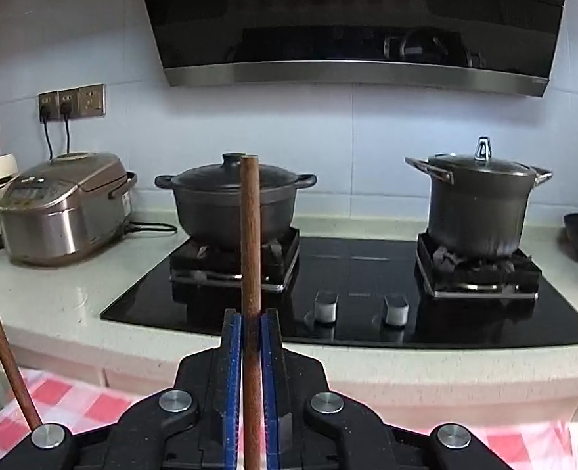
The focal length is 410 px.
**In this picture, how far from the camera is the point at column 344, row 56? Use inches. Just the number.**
31.7

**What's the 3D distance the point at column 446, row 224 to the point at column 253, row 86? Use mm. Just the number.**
581

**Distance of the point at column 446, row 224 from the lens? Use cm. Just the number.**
68.0

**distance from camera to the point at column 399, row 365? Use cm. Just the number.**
48.9

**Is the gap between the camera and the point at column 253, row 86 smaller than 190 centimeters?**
Yes

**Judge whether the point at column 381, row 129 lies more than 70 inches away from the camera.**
No

